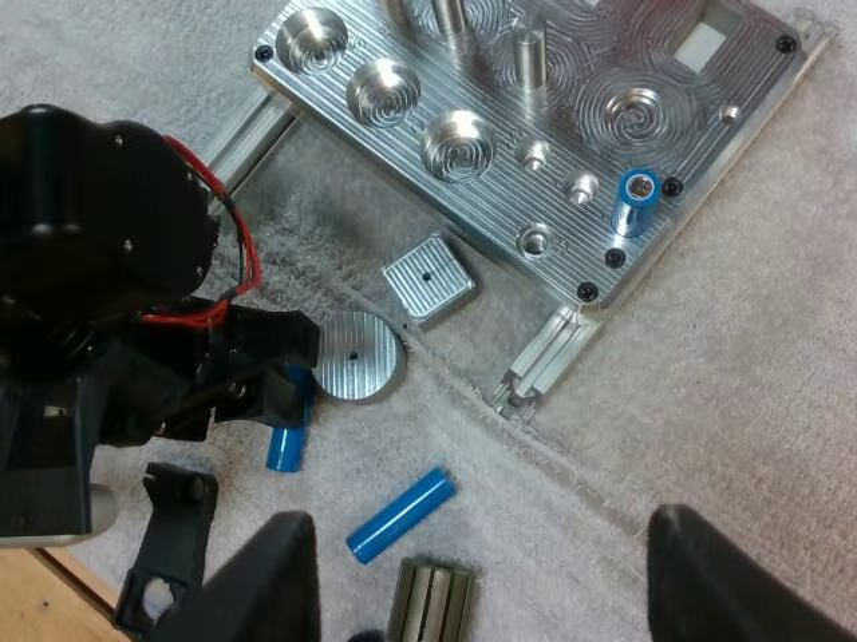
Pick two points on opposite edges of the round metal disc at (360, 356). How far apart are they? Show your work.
Real size ≈ 4.9 cm
Edges: (352, 402), (369, 315)
Size in pixels = √((369 − 352)² + (402 − 315)²) = 89 px
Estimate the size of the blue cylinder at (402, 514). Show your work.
Real size ≈ 6.5 cm
Edges: (354, 553), (449, 477)
Size in pixels = √((449 − 354)² + (553 − 477)²) = 122 px
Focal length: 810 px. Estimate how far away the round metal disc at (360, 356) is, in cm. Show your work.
Distance = focal length × real size ÷ size in pixels = 810 × 4.9 ÷ 89 = 44.6 cm
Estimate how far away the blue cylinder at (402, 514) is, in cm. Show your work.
Distance = focal length × real size ÷ size in pixels = 810 × 6.5 ÷ 122 = 43.2 cm
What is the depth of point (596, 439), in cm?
44.8
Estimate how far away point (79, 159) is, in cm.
23.3
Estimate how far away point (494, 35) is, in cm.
43.7
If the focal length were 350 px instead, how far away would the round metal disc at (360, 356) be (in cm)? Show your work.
Distance = focal length × real size ÷ size in pixels = 350 × 4.9 ÷ 89 = 19.3 cm
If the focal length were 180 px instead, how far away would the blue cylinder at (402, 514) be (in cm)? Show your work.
Distance = focal length × real size ÷ size in pixels = 180 × 6.5 ÷ 122 = 9.6 cm
